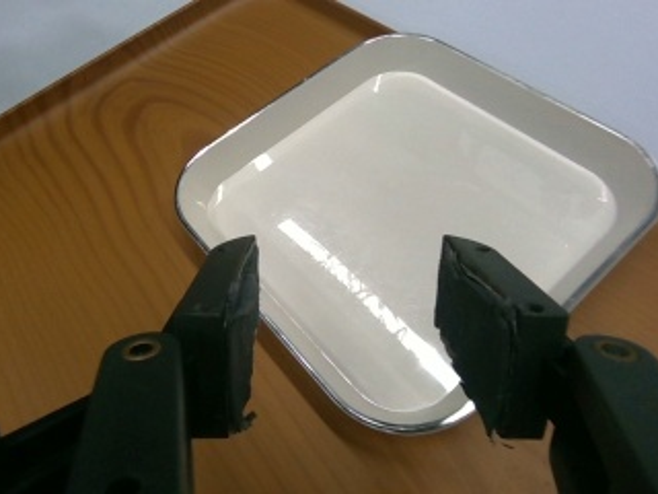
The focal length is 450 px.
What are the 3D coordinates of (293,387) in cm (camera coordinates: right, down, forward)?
(-1.3, 5.1, 16.1)

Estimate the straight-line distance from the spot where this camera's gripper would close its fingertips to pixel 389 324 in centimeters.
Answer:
6.3

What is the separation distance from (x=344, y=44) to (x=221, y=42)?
0.078 m

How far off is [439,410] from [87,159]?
0.213 m

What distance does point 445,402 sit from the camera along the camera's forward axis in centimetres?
15.0

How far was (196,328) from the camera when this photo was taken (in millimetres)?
69

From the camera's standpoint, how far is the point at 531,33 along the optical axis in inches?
9.62

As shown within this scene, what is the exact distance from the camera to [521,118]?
20.3 cm

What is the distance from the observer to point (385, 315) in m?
0.170

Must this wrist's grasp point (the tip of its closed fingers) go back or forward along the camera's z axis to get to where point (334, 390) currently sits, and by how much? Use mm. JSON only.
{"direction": "forward", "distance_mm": 31}

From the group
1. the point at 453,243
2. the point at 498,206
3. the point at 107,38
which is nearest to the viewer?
the point at 453,243

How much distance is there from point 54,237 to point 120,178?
0.140 feet

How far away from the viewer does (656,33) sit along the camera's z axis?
23.2cm

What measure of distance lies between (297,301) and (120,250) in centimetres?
8.9

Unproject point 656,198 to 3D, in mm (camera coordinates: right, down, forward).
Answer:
(115, -17, 160)

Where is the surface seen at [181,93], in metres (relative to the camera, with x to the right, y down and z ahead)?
(-0.084, -0.088, 0.252)

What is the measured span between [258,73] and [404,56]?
0.269ft

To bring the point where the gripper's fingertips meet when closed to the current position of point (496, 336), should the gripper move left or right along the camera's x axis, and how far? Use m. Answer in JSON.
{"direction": "right", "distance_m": 0.024}

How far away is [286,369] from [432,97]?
0.149 metres

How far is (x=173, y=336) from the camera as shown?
0.070 meters

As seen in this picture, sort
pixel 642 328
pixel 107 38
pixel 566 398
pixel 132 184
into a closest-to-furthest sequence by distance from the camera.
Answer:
pixel 566 398, pixel 642 328, pixel 132 184, pixel 107 38

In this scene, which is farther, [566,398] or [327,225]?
[327,225]

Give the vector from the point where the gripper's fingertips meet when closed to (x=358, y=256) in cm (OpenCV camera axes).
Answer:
(0.8, -0.3, 7.2)

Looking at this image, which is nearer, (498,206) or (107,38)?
(498,206)

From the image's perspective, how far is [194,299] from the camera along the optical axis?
0.074 metres

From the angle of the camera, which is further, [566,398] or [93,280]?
[93,280]

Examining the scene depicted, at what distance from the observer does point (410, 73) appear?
23.2 centimetres
